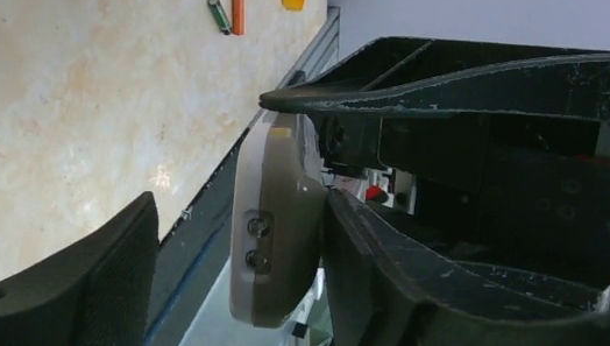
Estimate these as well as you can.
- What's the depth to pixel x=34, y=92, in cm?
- Approximately 25.0 cm
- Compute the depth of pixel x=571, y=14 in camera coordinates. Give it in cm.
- Approximately 75.8 cm
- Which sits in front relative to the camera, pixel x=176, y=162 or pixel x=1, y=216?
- Pixel x=1, y=216
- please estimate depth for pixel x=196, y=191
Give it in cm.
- Approximately 46.7 cm
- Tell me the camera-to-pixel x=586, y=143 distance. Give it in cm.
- Approximately 19.2 cm
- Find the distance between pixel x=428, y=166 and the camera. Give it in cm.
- Approximately 22.6 cm
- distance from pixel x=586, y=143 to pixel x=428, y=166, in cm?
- Approximately 5.9 cm
